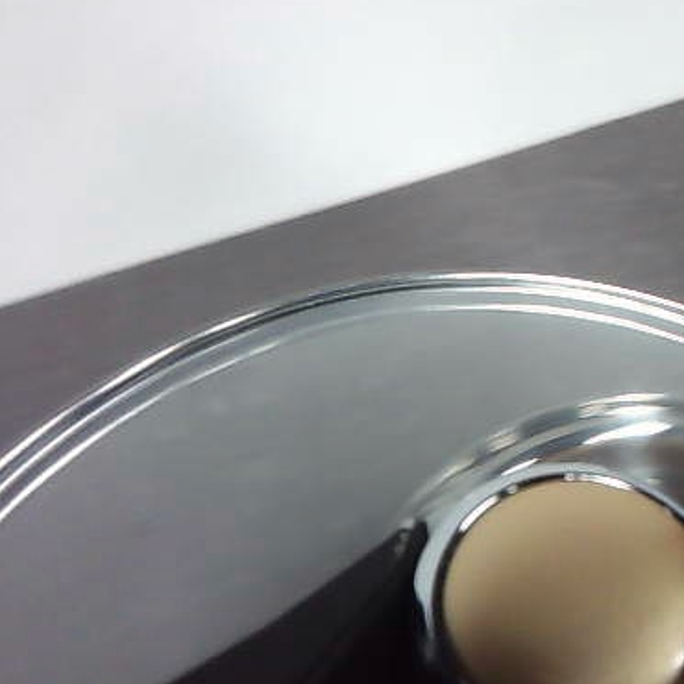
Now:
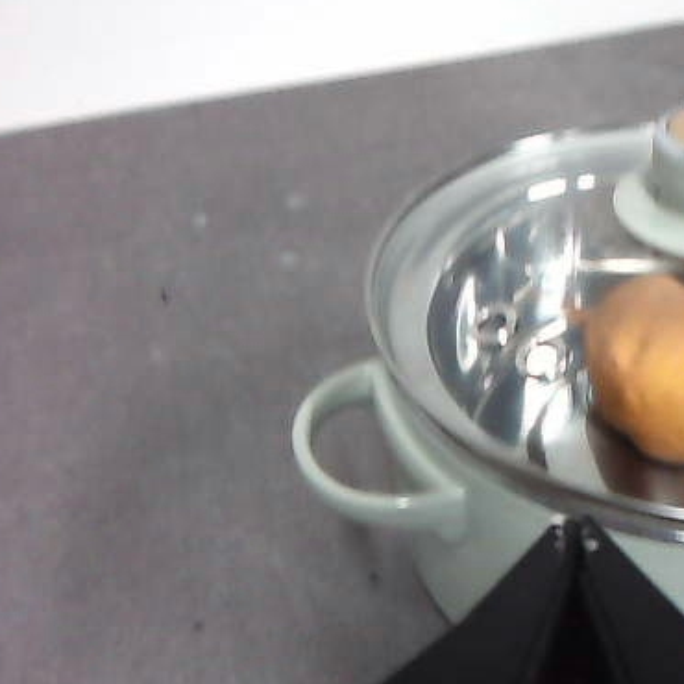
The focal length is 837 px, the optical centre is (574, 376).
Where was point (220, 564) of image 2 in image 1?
out of view
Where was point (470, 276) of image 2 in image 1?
hidden
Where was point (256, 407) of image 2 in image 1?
hidden
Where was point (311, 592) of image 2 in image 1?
out of view
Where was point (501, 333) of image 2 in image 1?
hidden
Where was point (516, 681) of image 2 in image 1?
on the gripper
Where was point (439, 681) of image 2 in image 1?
on the gripper
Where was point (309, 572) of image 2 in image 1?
out of view
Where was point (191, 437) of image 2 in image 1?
out of view
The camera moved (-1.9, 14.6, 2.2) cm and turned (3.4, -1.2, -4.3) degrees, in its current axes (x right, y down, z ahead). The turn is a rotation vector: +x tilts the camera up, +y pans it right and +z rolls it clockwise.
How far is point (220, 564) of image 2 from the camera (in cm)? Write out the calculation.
Match in image 1: out of view, so can't triangulate
Estimated depth ≈ 37.4 cm
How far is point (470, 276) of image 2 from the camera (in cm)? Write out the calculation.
Match in image 1: hidden, so can't triangulate
Estimated depth ≈ 33.9 cm
